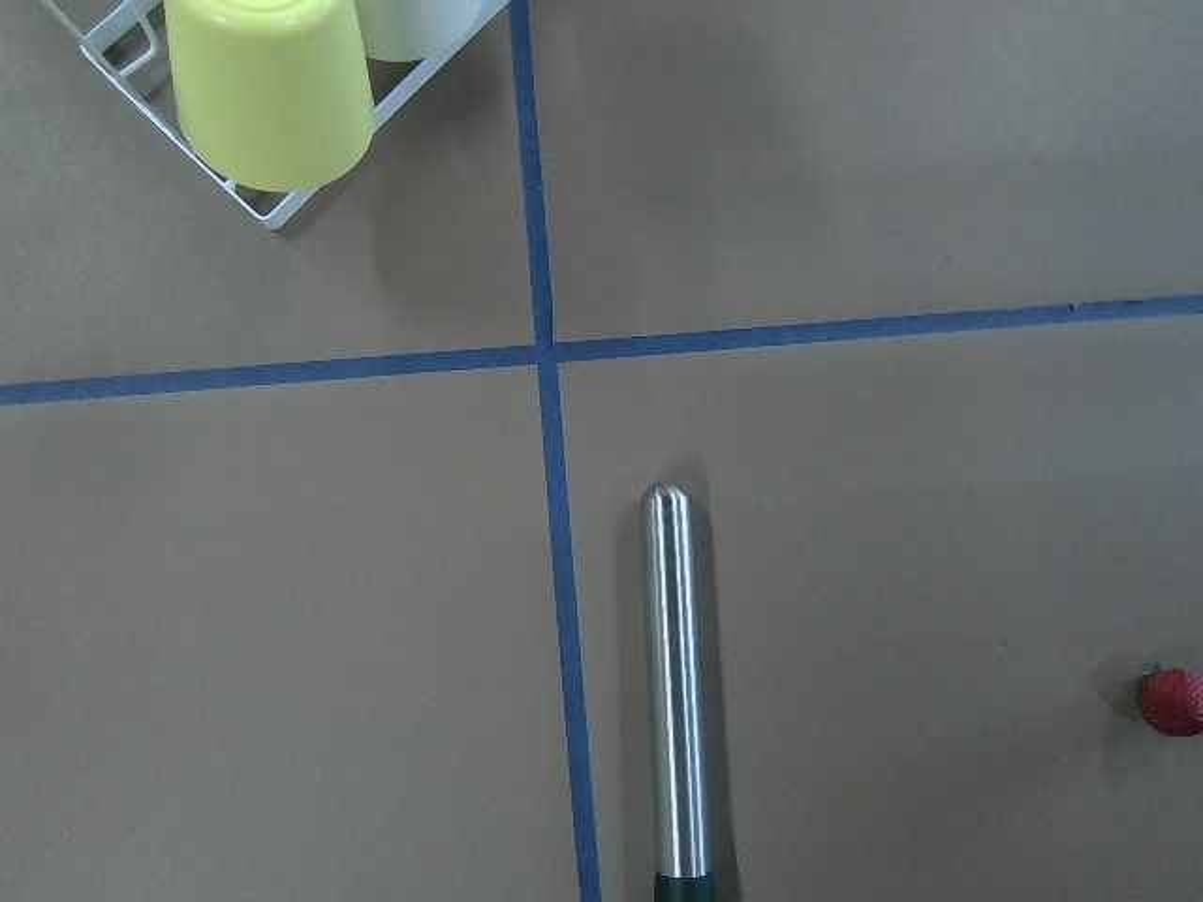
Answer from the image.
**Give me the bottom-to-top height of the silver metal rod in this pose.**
0.018 m

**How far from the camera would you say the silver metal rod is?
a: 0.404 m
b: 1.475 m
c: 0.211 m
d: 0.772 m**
a

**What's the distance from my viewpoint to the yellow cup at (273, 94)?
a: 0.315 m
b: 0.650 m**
a

